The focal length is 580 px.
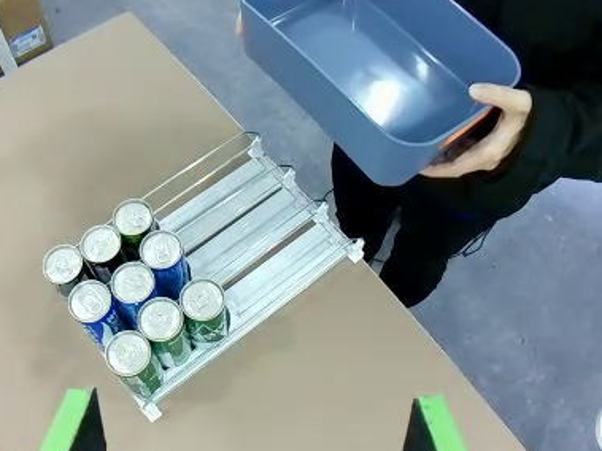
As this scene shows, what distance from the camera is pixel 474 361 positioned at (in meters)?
1.715

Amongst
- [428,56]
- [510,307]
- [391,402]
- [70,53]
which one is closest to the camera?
[428,56]

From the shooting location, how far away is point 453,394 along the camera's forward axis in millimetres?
747

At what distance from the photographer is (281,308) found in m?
0.782

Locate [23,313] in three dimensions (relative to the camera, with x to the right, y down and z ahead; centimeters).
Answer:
(-39.5, 12.5, 74.3)

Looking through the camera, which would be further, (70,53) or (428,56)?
(70,53)

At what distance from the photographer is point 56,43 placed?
2.115 m

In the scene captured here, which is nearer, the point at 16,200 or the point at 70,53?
the point at 16,200

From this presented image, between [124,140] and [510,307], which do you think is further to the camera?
[510,307]

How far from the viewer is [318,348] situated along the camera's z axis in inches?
29.93

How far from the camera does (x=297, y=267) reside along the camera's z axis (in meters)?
0.808

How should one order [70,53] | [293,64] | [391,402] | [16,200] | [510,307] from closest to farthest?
[293,64], [391,402], [16,200], [70,53], [510,307]

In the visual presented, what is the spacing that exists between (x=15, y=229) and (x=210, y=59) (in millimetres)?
1490

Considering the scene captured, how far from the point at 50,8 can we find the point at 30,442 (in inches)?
83.36

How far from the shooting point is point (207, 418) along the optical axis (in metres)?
0.703

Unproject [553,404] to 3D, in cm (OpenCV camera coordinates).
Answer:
(82.9, 56.4, 166.9)

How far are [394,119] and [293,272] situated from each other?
27.9 centimetres

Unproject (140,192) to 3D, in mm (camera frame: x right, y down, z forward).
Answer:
(-244, -51, 848)

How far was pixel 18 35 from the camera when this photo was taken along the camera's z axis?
6.231 feet

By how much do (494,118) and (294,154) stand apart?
1403 millimetres

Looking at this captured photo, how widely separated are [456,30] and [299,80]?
0.189 meters

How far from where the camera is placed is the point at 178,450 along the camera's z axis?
2.232 ft

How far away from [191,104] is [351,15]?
35.2 cm
